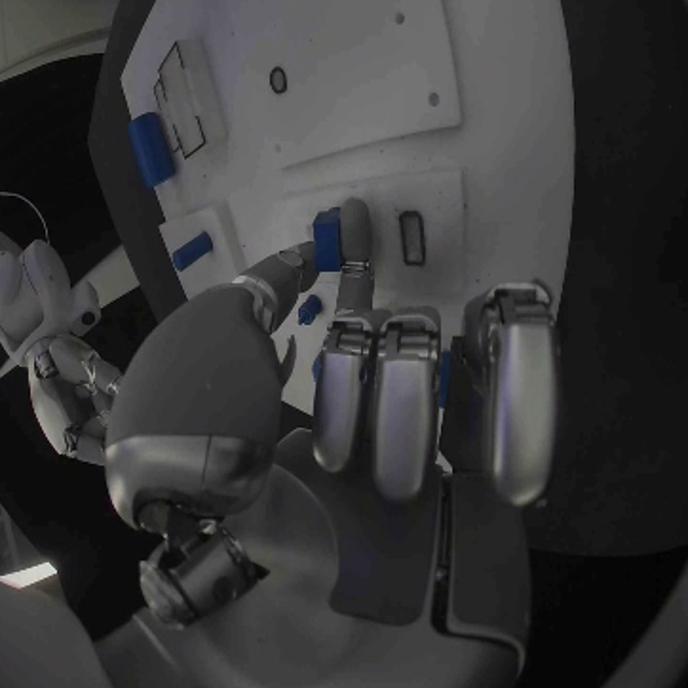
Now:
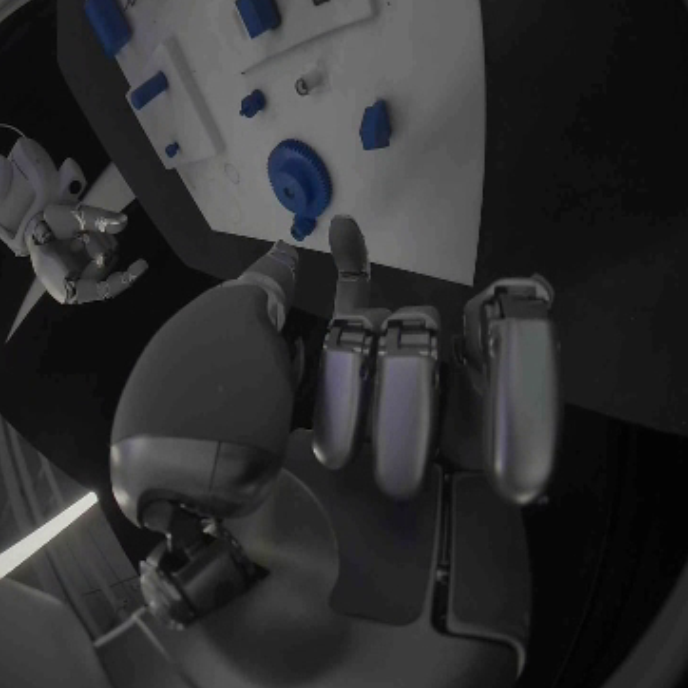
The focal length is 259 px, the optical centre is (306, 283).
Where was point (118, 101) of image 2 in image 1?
[149, 224]
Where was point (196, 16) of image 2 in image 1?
[257, 198]
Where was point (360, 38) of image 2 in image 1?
[440, 300]
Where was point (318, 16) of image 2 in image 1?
[406, 274]
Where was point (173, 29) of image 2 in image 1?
[227, 196]
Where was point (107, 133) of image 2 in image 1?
[129, 236]
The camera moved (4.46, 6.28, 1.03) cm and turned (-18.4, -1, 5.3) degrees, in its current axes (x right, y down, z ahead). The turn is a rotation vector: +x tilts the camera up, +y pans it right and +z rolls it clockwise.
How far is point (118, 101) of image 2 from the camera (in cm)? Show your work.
In image 1: (149, 224)
Lens distortion: too large to triangulate
Estimated depth: about 30.0 cm
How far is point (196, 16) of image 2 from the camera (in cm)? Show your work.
In image 1: (257, 198)
Lens distortion: too large to triangulate
Estimated depth: about 14.6 cm
